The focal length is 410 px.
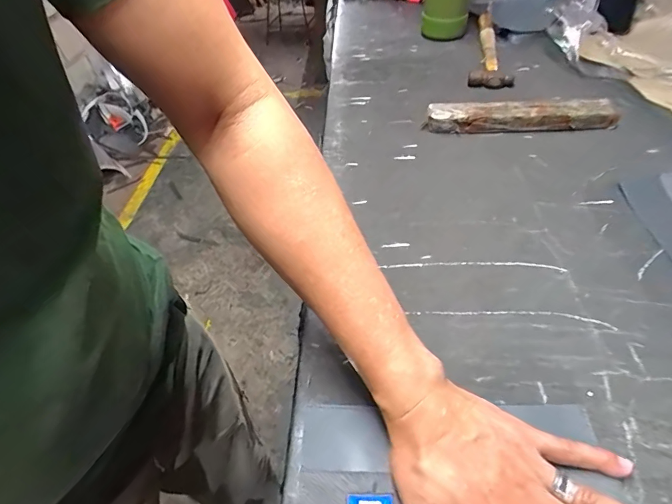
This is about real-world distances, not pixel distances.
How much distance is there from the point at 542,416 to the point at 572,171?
342 mm

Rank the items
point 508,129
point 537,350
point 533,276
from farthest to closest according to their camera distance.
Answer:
point 508,129 > point 533,276 > point 537,350

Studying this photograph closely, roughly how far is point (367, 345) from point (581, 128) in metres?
0.52

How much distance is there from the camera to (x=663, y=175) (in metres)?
0.50

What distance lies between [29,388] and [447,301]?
1.074ft

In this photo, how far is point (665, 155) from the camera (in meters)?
0.54

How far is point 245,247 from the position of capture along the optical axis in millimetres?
1745

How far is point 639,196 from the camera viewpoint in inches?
19.02

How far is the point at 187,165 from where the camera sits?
225.6 centimetres

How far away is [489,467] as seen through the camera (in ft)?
0.87

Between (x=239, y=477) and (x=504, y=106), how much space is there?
0.71m

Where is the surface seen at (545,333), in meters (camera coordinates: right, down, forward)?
(0.190, 0.074, 0.368)

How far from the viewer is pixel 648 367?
1.122 ft

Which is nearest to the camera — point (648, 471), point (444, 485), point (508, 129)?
point (444, 485)

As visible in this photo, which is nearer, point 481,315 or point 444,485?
point 444,485

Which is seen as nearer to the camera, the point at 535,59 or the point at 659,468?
the point at 659,468

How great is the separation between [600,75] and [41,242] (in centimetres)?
82.2

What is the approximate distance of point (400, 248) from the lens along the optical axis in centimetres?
45.8

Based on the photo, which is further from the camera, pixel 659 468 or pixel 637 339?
pixel 637 339

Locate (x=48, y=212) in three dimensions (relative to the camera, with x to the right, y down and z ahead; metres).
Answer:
(-0.165, -0.023, 0.234)

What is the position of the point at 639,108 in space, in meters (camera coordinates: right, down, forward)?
(0.485, -0.230, 0.651)

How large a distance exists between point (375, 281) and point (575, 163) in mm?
401

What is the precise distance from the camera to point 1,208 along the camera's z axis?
205mm
